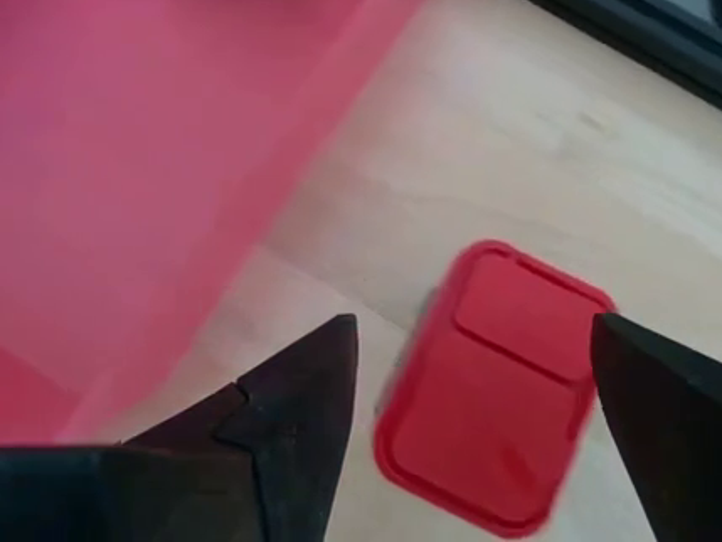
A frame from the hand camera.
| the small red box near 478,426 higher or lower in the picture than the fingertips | lower |
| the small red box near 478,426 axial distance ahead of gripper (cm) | 1.0 |
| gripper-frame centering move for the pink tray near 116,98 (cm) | left 13.8; up 3.2 |
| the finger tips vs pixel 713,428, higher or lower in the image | higher |
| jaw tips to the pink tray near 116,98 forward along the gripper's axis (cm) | 13.7 |
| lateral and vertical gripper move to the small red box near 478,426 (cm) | right 0.3; down 3.1 |
